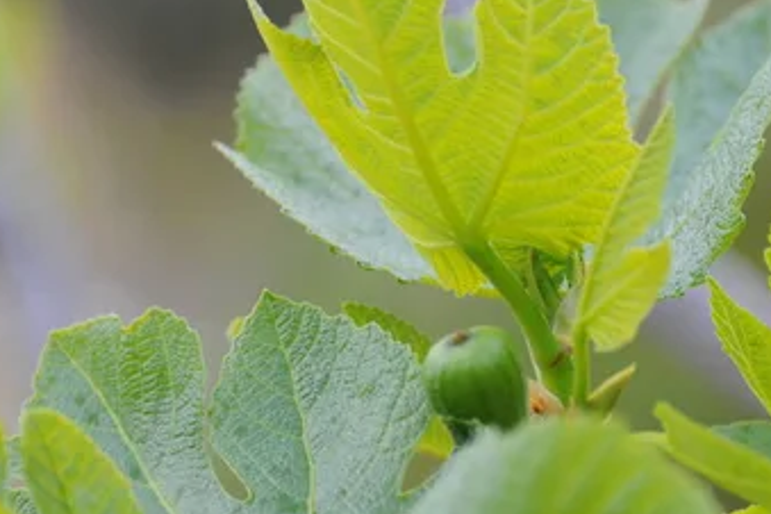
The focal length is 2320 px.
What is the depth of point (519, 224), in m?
0.445
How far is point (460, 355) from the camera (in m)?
0.418
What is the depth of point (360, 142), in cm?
43.7
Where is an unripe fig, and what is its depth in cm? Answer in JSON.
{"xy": [476, 380], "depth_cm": 41.8}
